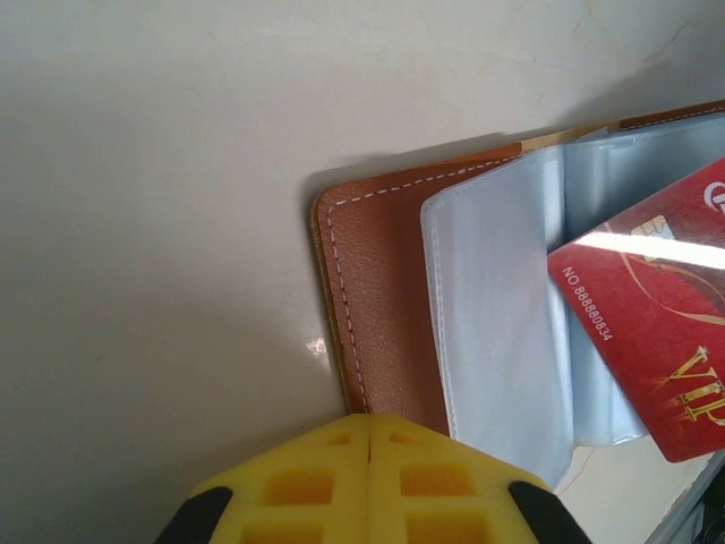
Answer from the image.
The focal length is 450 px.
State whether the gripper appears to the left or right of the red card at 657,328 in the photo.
Left.

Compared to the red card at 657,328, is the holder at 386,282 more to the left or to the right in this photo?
Left.

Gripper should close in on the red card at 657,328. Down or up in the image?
Up.

